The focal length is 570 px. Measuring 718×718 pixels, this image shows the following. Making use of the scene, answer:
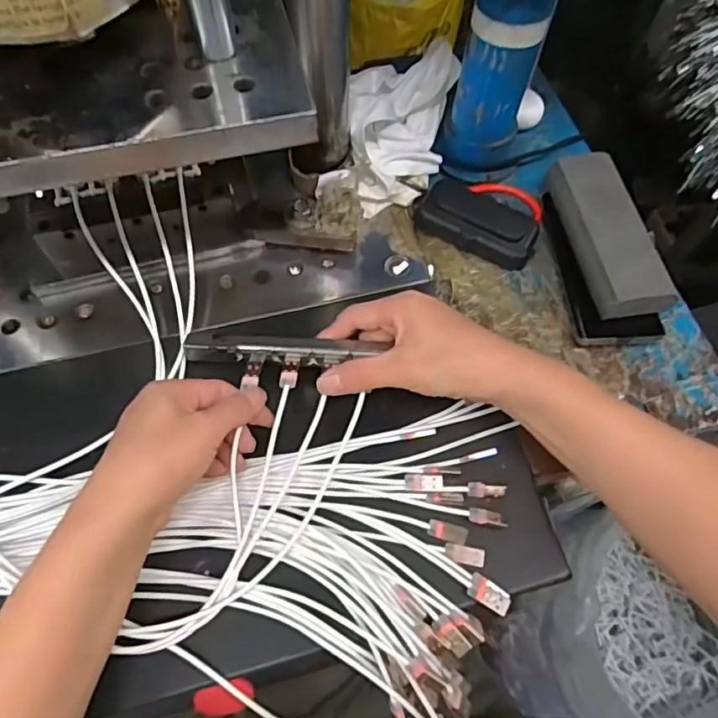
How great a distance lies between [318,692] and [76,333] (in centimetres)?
36.0

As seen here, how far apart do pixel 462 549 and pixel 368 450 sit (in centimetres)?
9.5

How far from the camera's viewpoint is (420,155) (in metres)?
0.53

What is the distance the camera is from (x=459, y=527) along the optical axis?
399 millimetres

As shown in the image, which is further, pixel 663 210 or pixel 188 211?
pixel 663 210

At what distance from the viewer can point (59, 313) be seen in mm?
478

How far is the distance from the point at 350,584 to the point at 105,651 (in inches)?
5.84

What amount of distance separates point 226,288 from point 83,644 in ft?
0.96

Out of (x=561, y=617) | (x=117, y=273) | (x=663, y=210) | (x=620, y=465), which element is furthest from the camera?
(x=663, y=210)

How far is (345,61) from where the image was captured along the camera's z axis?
0.44 meters

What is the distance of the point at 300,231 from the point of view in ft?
1.59

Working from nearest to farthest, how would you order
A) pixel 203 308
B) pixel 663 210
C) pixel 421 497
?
pixel 421 497
pixel 203 308
pixel 663 210

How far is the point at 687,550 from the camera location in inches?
13.78

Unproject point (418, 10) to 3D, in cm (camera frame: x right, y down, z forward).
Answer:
(11.4, -66.9, 109.1)

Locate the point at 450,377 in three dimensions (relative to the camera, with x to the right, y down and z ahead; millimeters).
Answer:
(62, 13, 388)

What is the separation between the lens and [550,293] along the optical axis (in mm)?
497

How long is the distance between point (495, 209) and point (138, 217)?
12.02 inches

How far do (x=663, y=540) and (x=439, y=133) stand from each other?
0.40m

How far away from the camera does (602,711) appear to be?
65.5cm

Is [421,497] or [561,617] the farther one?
[561,617]

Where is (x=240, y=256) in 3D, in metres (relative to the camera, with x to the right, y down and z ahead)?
(-0.105, -0.091, 0.502)

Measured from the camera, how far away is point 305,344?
1.421ft

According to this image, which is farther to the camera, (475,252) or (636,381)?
(475,252)
